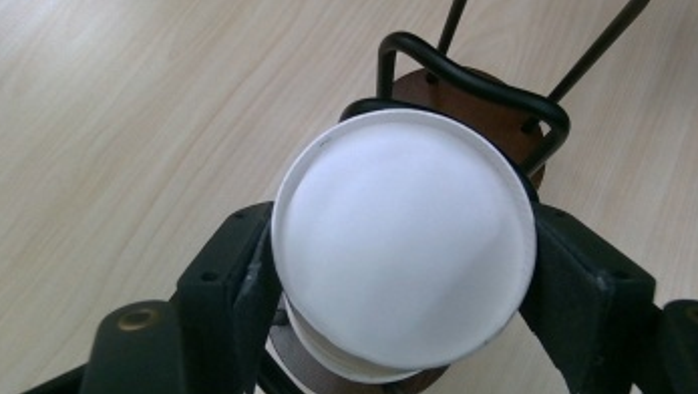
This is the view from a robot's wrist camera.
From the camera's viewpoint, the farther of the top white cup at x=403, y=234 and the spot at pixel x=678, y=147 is the spot at pixel x=678, y=147.
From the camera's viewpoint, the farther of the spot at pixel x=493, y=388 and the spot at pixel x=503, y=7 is the spot at pixel x=503, y=7.
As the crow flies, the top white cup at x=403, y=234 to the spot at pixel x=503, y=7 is 273 millimetres.
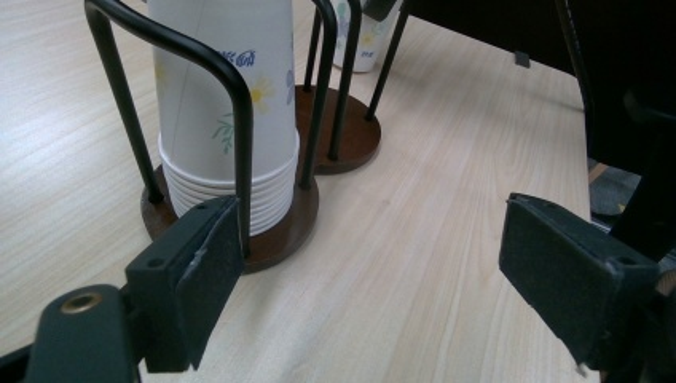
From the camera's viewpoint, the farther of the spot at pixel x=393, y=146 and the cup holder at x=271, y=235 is the spot at pixel x=393, y=146.
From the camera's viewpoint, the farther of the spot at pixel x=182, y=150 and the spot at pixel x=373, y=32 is the spot at pixel x=373, y=32.
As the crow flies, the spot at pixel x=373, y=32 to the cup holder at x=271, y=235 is 247 millimetres.
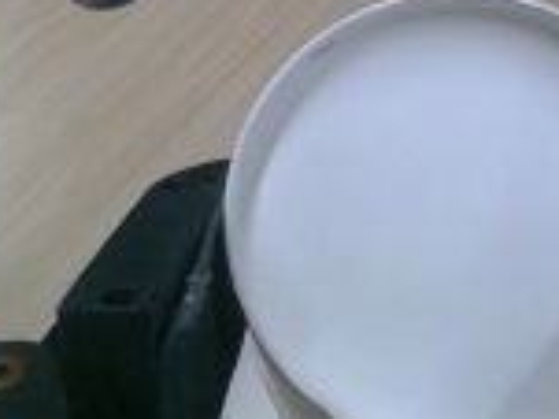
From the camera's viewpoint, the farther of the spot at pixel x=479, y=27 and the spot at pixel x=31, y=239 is the spot at pixel x=31, y=239.
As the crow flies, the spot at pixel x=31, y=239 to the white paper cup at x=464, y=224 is 329 millimetres.
